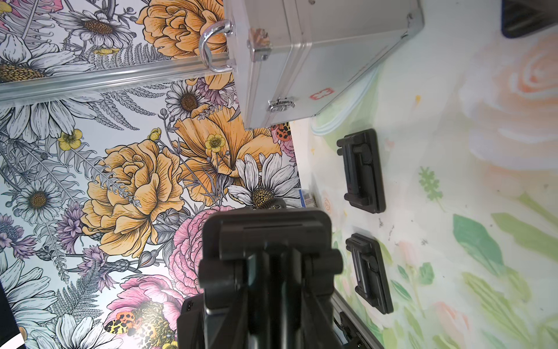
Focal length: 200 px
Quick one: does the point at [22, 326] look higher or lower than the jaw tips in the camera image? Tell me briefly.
In the camera image, the point at [22, 326] appears lower than the jaw tips.
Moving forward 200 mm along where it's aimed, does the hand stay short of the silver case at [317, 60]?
No
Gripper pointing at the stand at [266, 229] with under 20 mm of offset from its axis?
No
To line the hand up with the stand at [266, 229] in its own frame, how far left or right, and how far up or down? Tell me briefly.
Shift 4 mm to the left and 31 mm up.
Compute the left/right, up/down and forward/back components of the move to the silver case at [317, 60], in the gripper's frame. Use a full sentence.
The gripper should go 41 mm to the right, 102 mm up and 160 mm forward.
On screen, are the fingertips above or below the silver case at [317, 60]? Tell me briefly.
In the frame, the fingertips are below the silver case at [317, 60].
